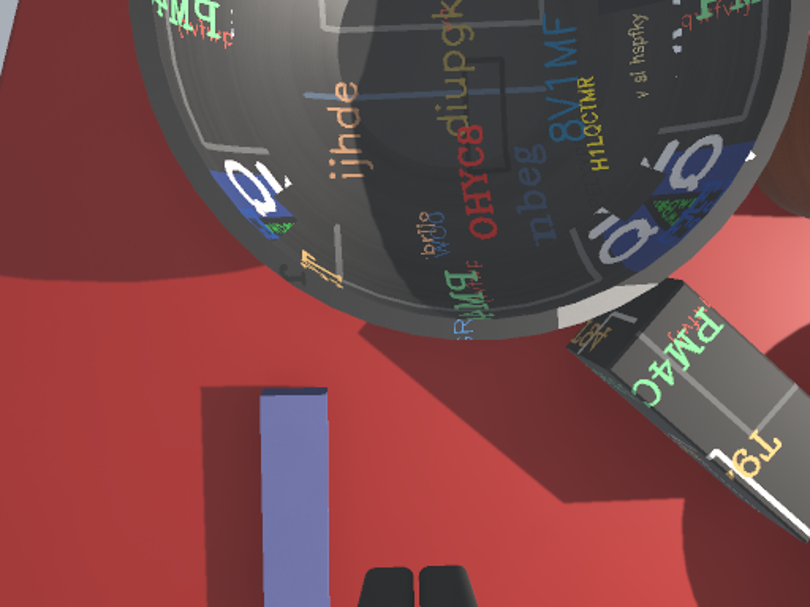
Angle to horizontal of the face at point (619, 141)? 43°
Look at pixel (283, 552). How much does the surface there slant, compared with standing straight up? 90°
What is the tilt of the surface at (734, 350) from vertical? 90°
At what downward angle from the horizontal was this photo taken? 82°
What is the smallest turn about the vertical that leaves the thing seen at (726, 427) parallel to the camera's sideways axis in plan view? 41°
